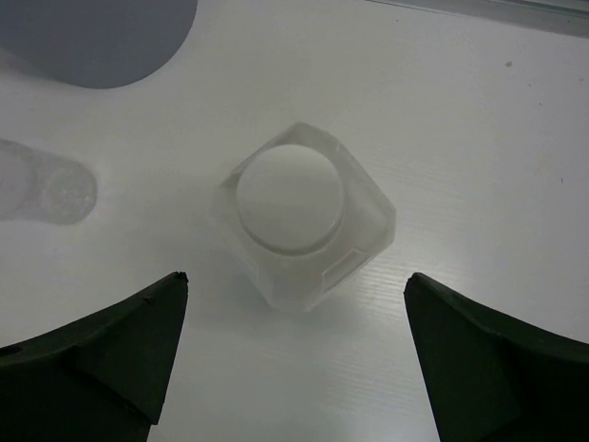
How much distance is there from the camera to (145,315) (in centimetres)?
10.9

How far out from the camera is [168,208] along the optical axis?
0.368 meters

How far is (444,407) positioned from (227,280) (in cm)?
27.1

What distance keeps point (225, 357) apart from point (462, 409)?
0.286 m

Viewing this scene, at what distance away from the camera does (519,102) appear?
1.169ft

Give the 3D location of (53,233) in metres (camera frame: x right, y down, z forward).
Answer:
(-0.240, 0.012, 0.373)

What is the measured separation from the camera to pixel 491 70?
36.1 centimetres

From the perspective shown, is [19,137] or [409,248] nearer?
[409,248]

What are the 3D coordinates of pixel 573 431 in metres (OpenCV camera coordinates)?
(0.046, 0.035, 0.060)

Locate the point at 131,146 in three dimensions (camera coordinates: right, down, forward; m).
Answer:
(-0.163, -0.074, 0.376)

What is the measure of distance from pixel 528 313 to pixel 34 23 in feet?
1.523

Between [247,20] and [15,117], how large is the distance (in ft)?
0.847

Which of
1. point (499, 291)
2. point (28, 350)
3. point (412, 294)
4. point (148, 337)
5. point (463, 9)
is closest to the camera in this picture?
point (28, 350)

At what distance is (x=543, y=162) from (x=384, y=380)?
25.6cm

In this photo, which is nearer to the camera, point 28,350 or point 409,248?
point 28,350

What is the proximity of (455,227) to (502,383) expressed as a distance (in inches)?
11.52

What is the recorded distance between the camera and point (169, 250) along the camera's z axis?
363 mm

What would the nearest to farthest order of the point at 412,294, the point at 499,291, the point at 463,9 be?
the point at 412,294 → the point at 499,291 → the point at 463,9

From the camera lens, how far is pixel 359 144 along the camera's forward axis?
0.362m

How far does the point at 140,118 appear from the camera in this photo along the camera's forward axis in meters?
0.379

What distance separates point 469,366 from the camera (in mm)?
92

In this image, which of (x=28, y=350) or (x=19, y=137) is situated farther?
(x=19, y=137)

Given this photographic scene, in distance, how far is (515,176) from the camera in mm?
349
